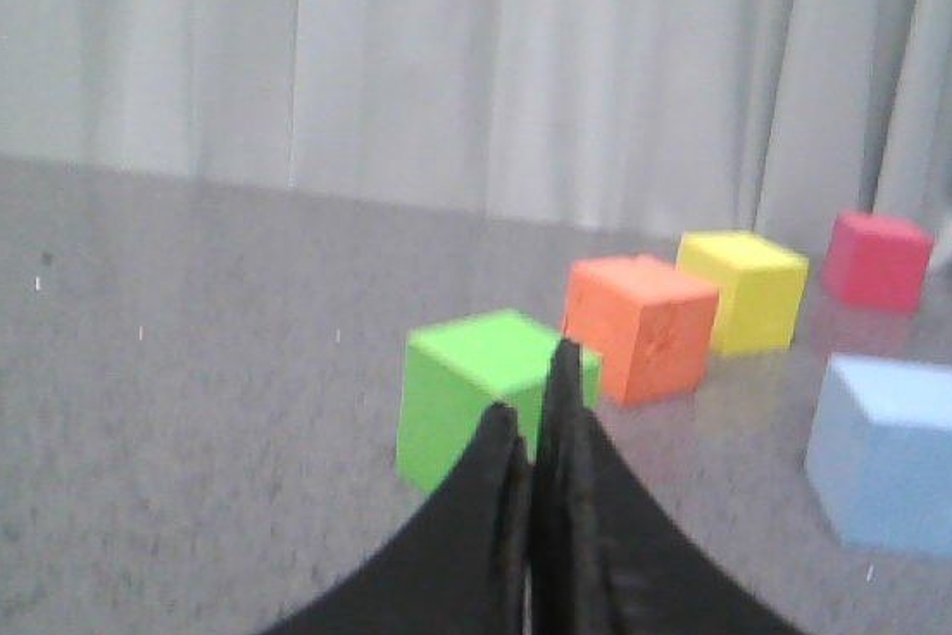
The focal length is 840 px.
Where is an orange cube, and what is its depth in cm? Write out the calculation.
Pixel: (637, 311)
Endpoints: (565, 317), (707, 343)
Size in pixels = √((707 - 565)² + (343 - 317)²) = 144 px
Actual size ≈ 8.2 cm
Depth = focal length × actual size / size in pixels = 840 × 8.2 / 144 = 47.8 cm
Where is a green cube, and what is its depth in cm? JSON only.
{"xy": [475, 363], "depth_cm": 33.8}
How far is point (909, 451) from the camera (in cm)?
34.9
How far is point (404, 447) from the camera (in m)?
0.362
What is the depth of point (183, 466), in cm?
35.3
